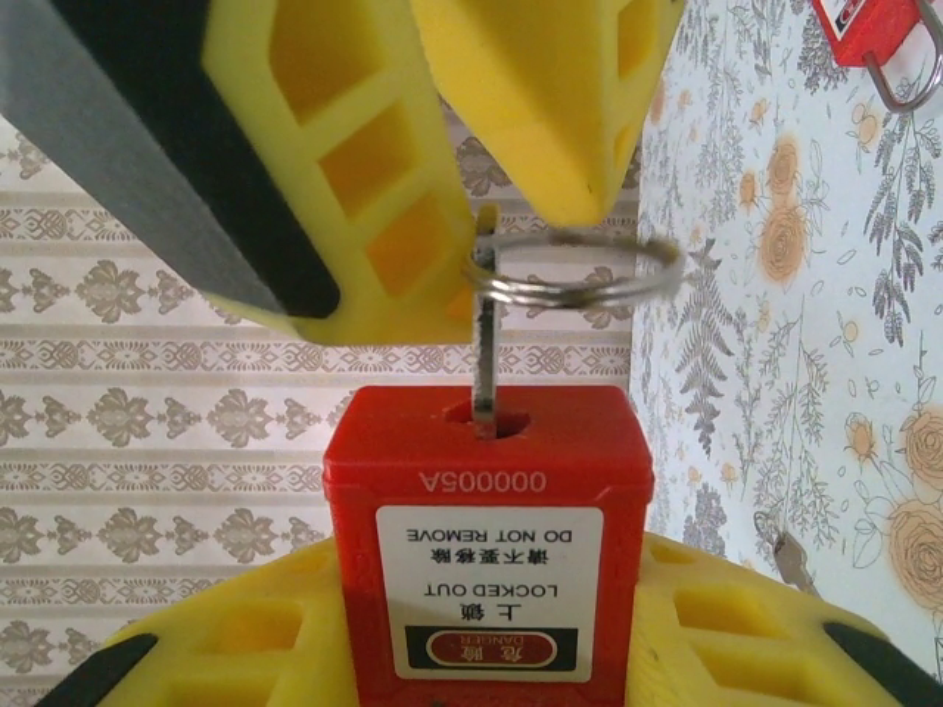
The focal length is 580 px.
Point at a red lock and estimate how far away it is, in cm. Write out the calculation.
Location: (489, 553)
Edges: (338, 546), (640, 546)
Size in the image = 640 - 338 = 302 px
True size ~ 3.6 cm
Distance from the camera = focal length * true size / size in the image = 580 * 3.6 / 302 = 6.9 cm
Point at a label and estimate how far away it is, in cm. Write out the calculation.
Location: (492, 588)
Edges: (387, 592), (596, 595)
Size in the image = sqrt((596 - 387)**2 + (595 - 592)**2) = 209 px
True size ~ 2.6 cm
Distance from the camera = focal length * true size / size in the image = 580 * 2.6 / 209 = 7.2 cm
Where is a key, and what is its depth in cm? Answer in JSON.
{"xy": [790, 556], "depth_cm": 30.2}
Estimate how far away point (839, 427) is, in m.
0.269
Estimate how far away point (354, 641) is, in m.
0.075
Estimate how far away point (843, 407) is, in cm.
26.6
